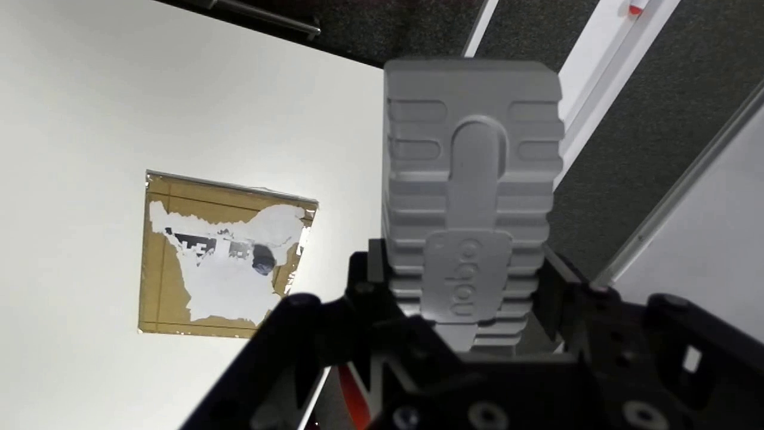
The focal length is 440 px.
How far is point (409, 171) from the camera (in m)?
0.133
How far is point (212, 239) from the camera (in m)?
0.558
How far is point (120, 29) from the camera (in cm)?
40.4
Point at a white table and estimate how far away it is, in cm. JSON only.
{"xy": [90, 120], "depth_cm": 44.7}
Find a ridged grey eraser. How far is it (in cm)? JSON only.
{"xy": [474, 197], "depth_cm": 13.8}
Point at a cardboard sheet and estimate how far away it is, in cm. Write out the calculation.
Position in the image: (162, 280)
Opposite edges: (142, 251), (300, 260)
Size in pixels = √((300 - 142)² + (260 - 251)²) = 158 px
Physical size ≈ 19.7 cm
Depth = focal length · physical size / size in pixels = 440 · 19.7 / 158 = 54.9 cm
